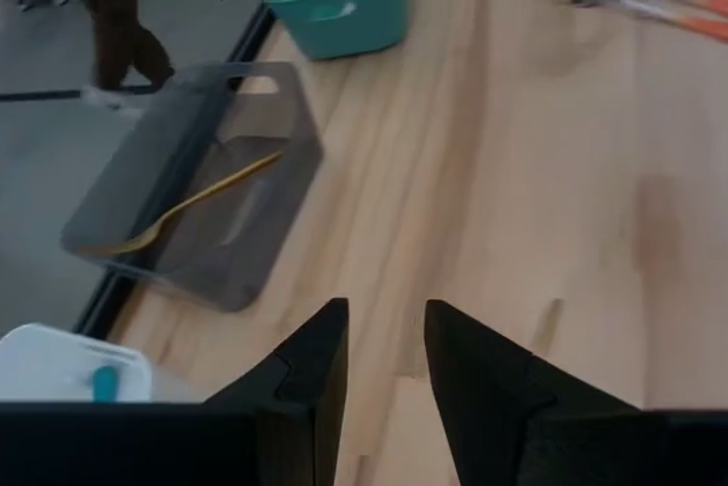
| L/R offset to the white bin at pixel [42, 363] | 0.224 metres to the left |
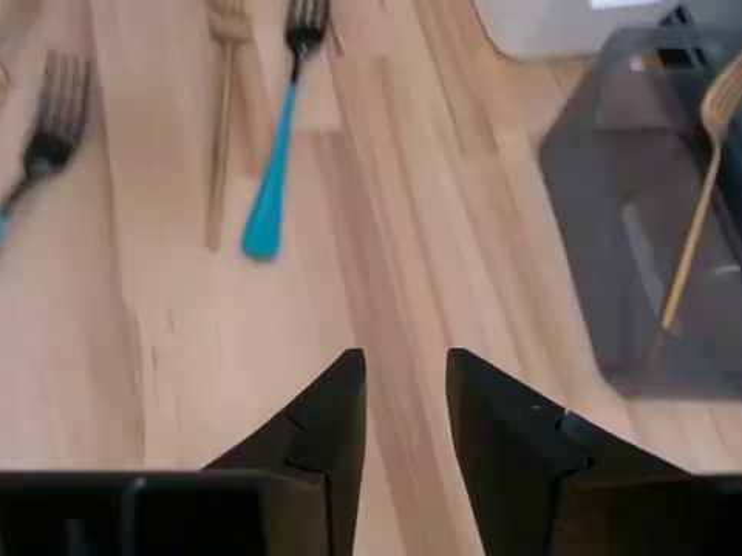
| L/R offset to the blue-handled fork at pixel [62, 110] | 0.182 metres to the left |
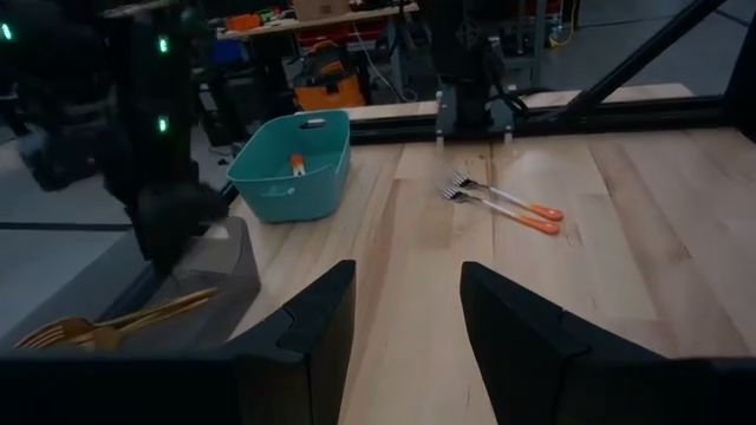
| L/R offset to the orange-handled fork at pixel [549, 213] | 0.187 metres to the right |
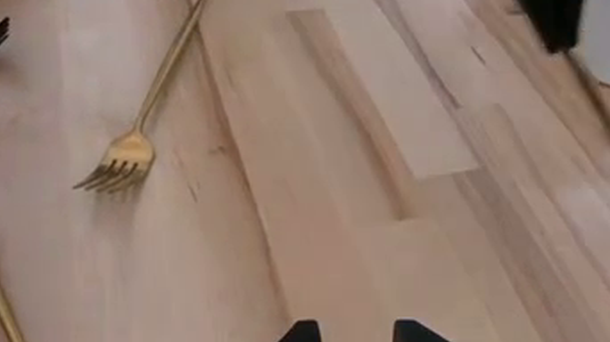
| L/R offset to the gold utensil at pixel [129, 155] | 0.112 metres to the left |
